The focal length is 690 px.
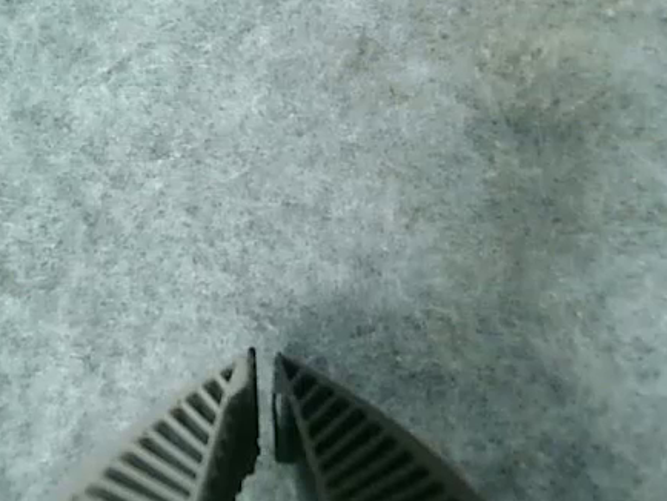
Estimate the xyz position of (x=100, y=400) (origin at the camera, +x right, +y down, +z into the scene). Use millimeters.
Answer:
(-52, 33, 152)

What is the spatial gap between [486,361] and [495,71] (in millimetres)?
69

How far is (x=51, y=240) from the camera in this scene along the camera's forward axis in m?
0.163

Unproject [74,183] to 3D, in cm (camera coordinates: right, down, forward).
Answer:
(-6.2, -1.6, 16.6)

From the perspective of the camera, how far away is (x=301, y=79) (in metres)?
0.170

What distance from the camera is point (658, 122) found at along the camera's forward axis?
162 mm

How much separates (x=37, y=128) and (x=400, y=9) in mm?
93

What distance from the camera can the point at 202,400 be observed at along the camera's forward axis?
0.375 feet

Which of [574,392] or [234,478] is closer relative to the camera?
[234,478]

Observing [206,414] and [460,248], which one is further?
[460,248]

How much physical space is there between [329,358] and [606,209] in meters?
0.070

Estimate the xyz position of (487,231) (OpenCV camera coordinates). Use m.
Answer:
(0.035, -0.004, 0.157)

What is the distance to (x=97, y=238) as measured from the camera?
0.162 meters

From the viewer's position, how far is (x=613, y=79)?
0.166m

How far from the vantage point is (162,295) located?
0.158 metres

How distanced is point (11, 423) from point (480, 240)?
11.2 cm

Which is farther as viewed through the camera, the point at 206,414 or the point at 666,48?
the point at 666,48

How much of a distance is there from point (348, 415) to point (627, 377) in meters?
0.072

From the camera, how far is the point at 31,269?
0.161 m

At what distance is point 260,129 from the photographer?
0.167 meters
